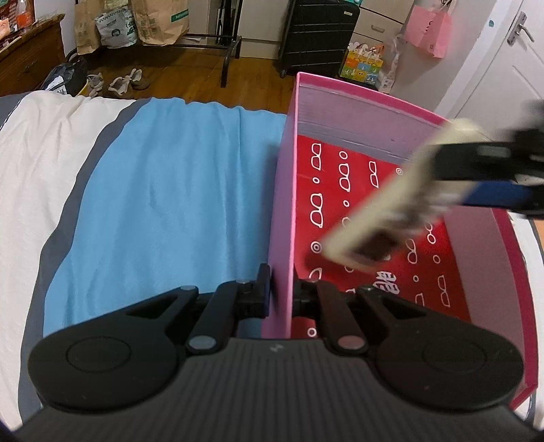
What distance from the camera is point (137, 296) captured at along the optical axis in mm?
186

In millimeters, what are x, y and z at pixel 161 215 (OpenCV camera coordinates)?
(-111, 2, 234)

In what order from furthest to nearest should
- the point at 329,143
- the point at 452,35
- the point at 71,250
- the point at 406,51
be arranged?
the point at 406,51, the point at 452,35, the point at 329,143, the point at 71,250

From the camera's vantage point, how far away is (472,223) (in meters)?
0.216

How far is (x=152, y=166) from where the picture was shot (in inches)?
10.34

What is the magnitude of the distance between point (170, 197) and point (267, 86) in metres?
1.166

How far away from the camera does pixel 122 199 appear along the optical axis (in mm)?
232

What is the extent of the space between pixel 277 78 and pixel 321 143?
1.217 meters

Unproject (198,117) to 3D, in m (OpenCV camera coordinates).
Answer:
(-0.106, -0.132, 0.324)

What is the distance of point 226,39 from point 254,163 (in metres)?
1.386

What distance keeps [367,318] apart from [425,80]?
1.559m

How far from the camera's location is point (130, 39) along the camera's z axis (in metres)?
0.916

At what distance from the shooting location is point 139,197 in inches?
9.36

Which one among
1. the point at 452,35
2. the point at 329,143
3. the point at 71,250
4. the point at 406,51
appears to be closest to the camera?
the point at 71,250

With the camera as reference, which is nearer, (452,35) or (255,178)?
(255,178)

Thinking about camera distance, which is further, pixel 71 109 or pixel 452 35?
pixel 452 35

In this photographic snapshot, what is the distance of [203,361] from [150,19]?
4.465ft

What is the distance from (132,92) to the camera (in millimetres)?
967

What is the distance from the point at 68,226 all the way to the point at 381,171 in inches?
13.74

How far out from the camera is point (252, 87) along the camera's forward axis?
1.184m

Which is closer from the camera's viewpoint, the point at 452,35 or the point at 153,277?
the point at 153,277

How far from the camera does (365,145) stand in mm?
272

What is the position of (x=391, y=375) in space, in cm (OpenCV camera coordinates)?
(2.6, 3.6, 4.4)
